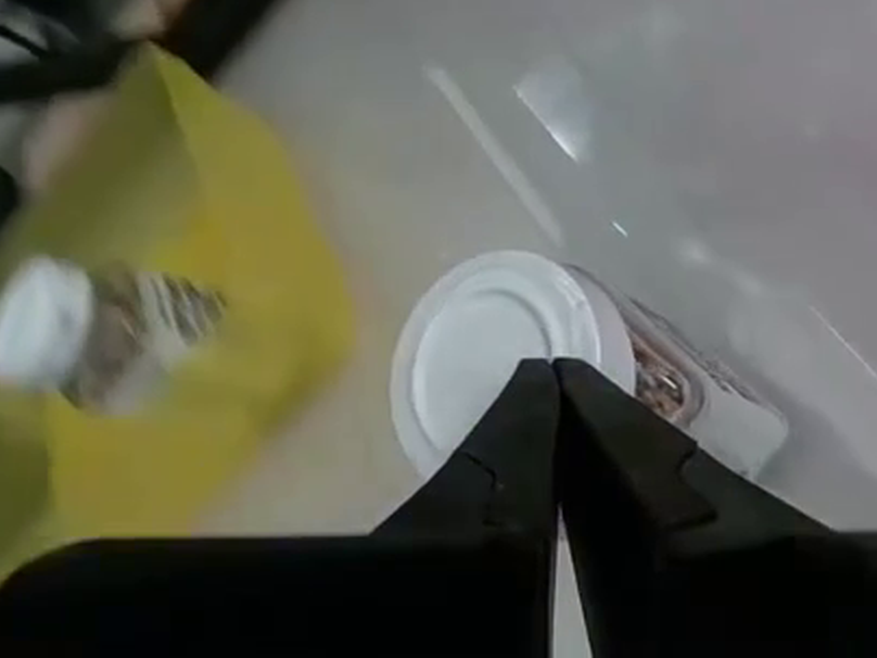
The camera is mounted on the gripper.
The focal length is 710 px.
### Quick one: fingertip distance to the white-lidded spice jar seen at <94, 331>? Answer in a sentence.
The distance from the fingertips to the white-lidded spice jar seen at <94, 331> is 0.202 metres.

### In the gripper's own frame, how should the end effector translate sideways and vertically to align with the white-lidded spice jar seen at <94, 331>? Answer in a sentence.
The sideways and vertical offset from the gripper's axis to the white-lidded spice jar seen at <94, 331> is 0.150 metres to the left and 0.050 metres down.

